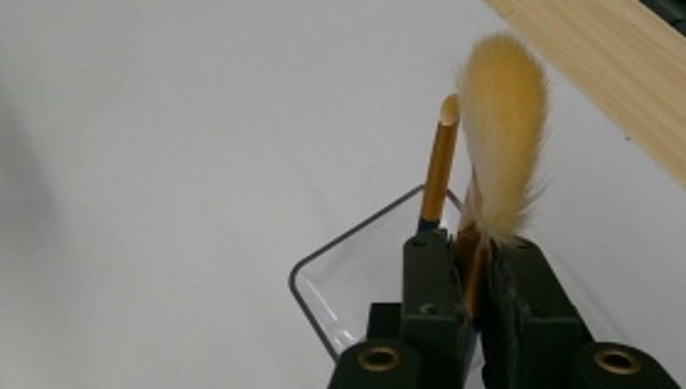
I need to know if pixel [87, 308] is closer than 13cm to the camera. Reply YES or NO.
NO.
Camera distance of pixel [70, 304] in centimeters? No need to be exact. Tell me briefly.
Roughly 31cm.
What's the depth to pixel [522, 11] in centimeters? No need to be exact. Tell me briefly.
Roughly 37cm from the viewpoint.
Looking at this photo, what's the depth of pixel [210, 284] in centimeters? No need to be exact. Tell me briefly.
Somewhere near 30cm.
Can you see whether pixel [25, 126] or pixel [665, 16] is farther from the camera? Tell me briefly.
Pixel [665, 16], I'd say.
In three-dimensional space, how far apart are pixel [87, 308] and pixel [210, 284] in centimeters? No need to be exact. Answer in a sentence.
They're about 7cm apart.
